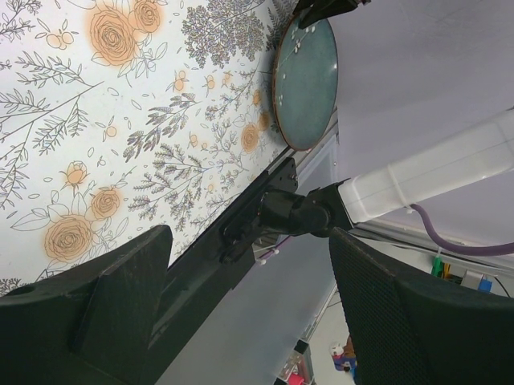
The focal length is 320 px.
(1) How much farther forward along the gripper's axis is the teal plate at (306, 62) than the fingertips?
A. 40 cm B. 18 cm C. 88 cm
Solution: A. 40 cm
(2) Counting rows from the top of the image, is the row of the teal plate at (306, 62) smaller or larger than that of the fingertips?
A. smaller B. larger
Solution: A. smaller
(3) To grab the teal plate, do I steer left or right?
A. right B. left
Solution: A. right
